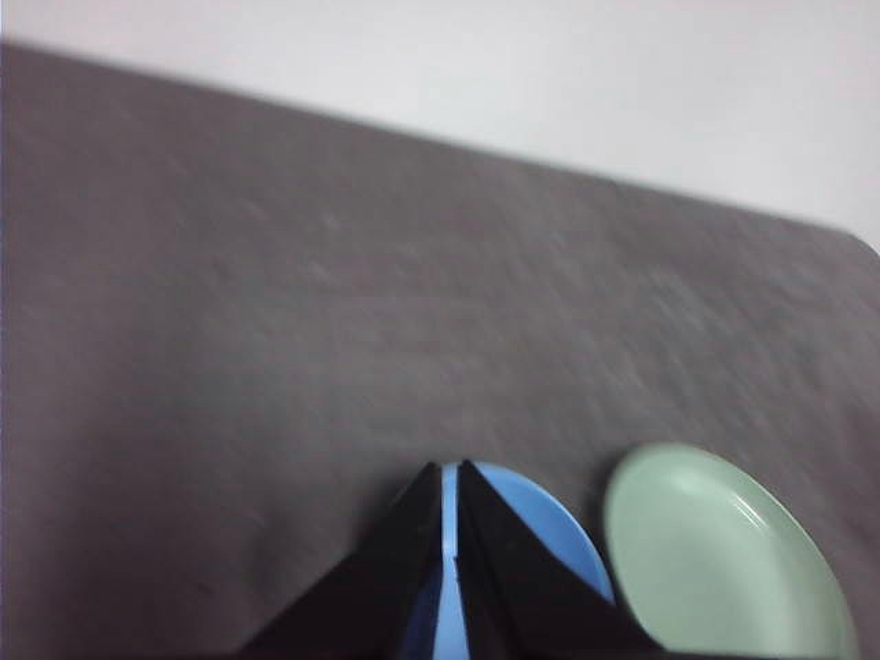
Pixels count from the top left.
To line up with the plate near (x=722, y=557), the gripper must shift right.
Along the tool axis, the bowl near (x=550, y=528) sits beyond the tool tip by 21cm.
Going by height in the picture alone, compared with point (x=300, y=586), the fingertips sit higher.
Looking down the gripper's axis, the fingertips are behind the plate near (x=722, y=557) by 28cm.
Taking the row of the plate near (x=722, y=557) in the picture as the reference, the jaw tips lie above it.
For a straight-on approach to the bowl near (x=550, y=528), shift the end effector 6cm to the right and 18cm down.
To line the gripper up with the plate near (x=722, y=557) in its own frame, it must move 26cm down.
